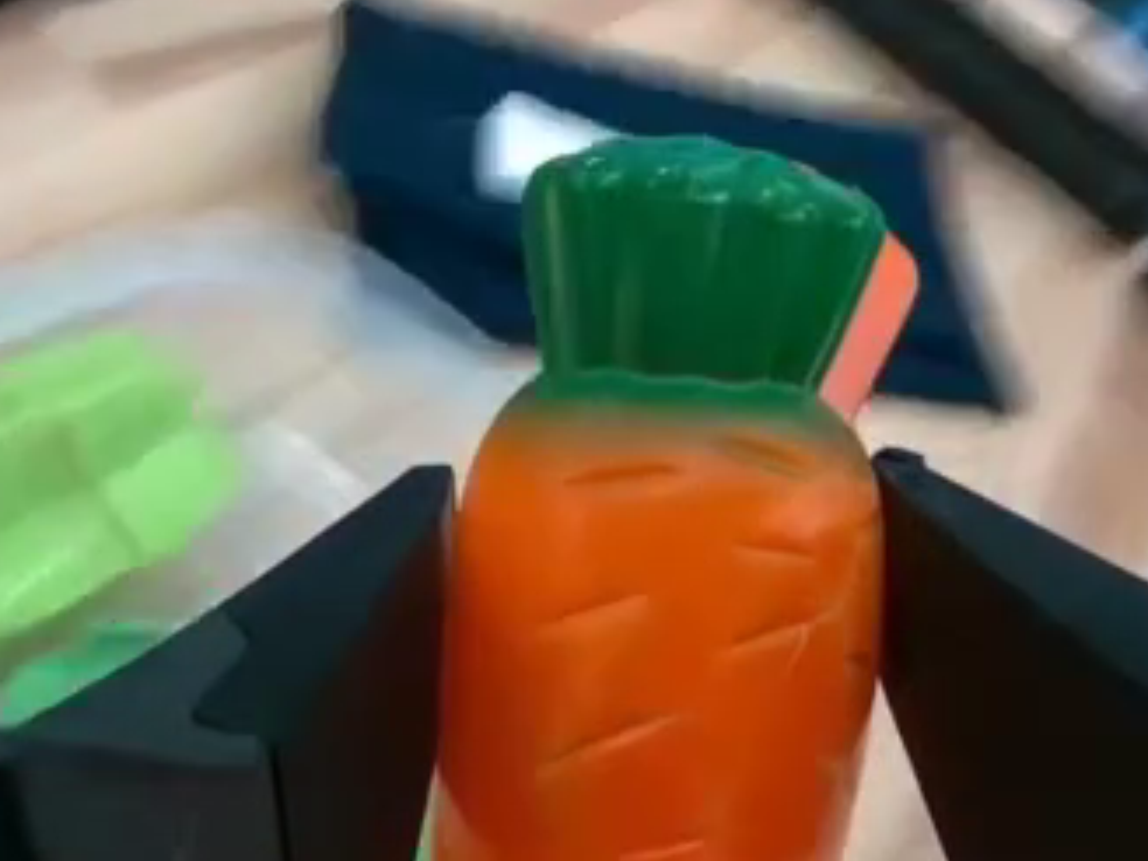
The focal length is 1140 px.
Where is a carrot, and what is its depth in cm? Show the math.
Position in the image: (663, 533)
Endpoints: (457, 523), (875, 564)
Size in the image = √((875 − 457)² + (564 − 523)²) = 420 px
Real size ≈ 3.4 cm
Distance = focal length × real size / size in the image = 1140 × 3.4 / 420 = 9.2 cm
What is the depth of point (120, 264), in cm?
28.3
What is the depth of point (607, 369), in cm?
9.7
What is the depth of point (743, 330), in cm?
9.6
